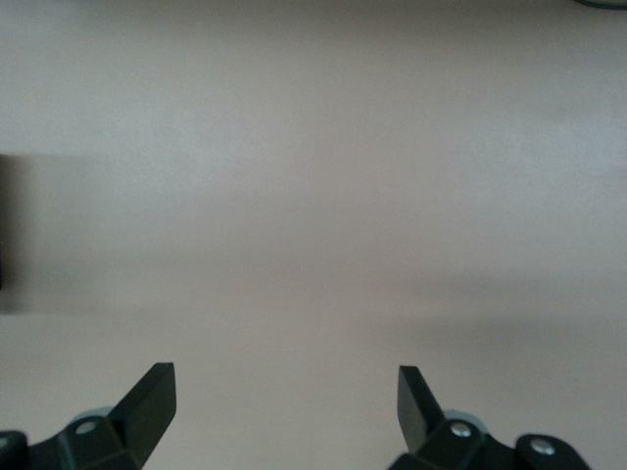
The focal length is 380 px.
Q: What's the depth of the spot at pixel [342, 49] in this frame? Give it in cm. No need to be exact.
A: 55 cm.
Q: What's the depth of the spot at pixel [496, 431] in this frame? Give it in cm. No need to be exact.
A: 60 cm.
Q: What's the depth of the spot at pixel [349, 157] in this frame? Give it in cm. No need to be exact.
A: 56 cm.
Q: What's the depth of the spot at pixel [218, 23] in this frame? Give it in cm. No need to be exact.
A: 55 cm.
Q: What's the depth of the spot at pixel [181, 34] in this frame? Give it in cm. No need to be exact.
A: 55 cm.
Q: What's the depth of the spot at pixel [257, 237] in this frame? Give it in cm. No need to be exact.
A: 58 cm.
